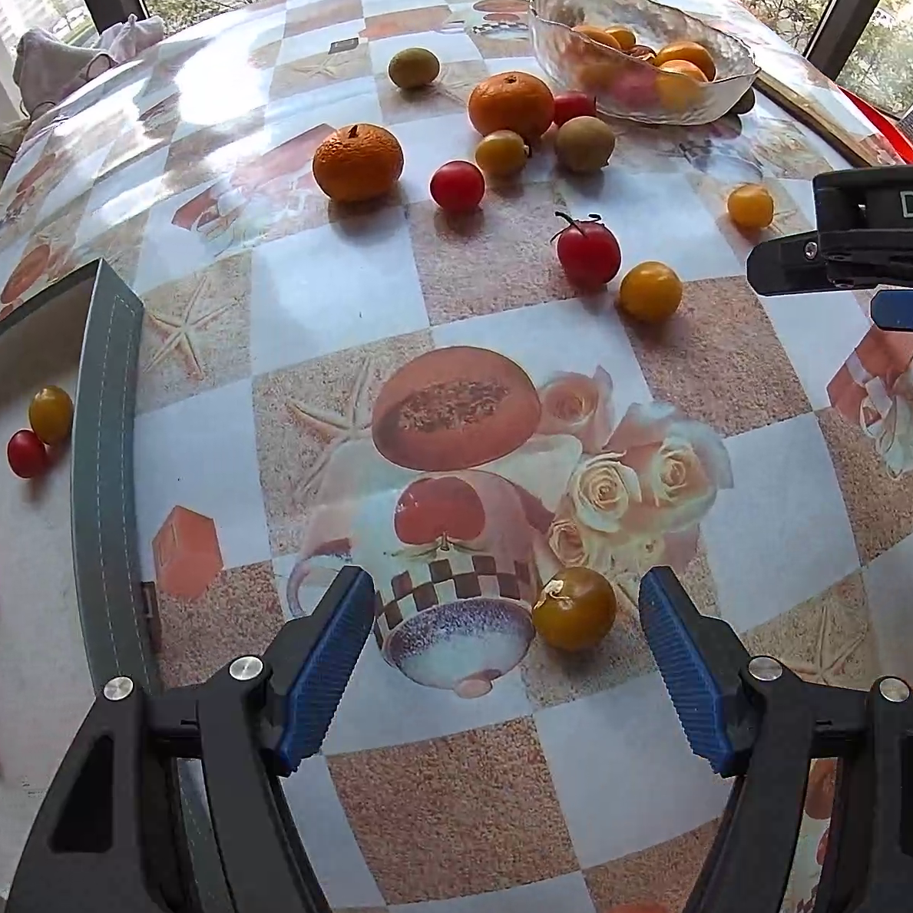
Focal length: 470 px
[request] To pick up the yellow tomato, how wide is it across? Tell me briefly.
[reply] Probably around 23 millimeters.
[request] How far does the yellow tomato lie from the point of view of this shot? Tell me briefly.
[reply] Roughly 114 millimeters from the viewpoint.
